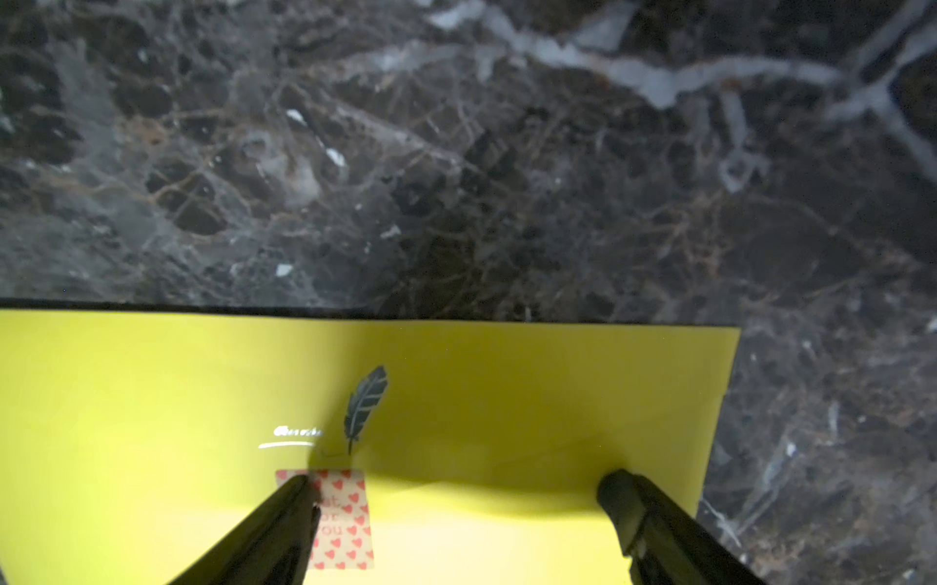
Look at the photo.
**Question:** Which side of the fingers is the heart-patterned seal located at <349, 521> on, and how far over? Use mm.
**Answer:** 35 millimeters to the left.

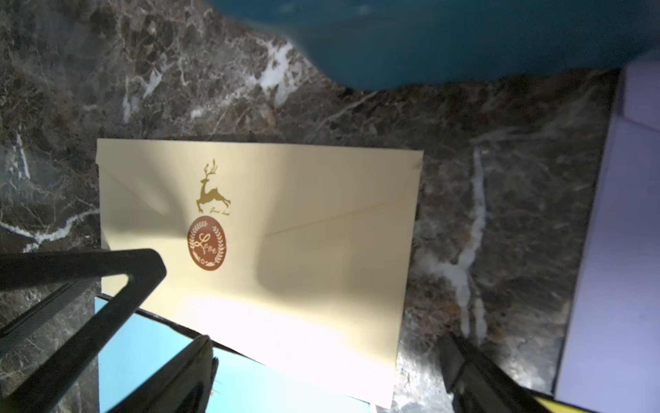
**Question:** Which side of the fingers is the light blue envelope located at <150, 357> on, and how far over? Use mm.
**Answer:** 129 millimeters to the left.

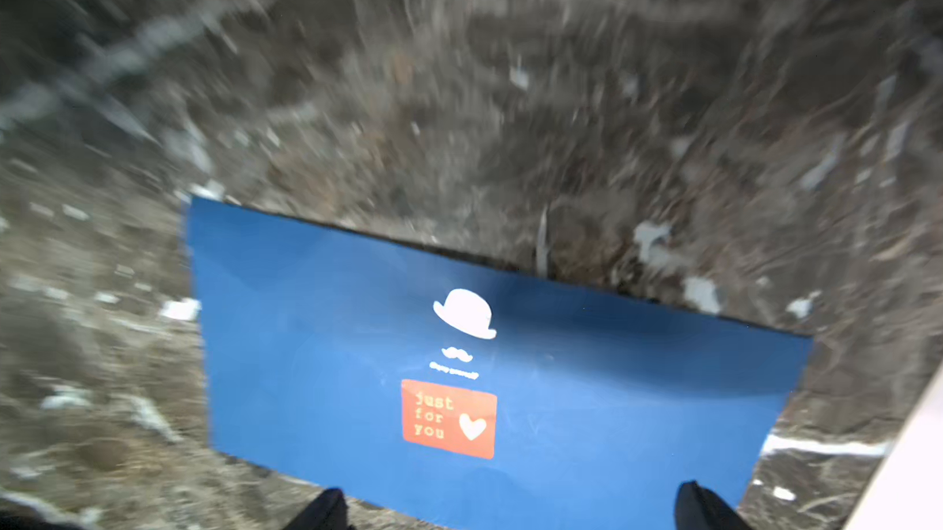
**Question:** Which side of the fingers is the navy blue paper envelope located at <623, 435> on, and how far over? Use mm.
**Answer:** 40 millimeters to the right.

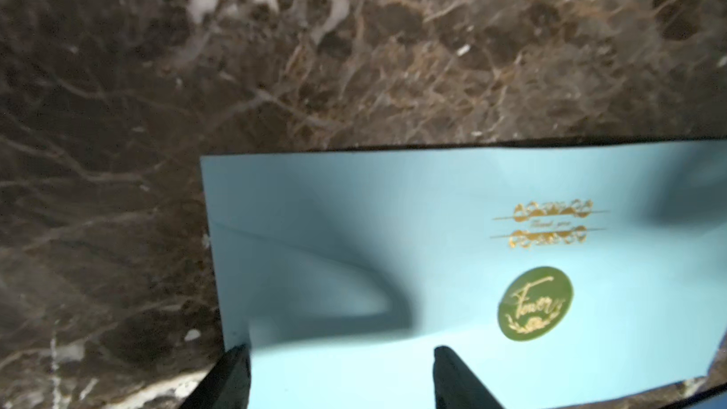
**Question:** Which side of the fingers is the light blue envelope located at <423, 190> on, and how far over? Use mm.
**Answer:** 27 millimeters to the right.

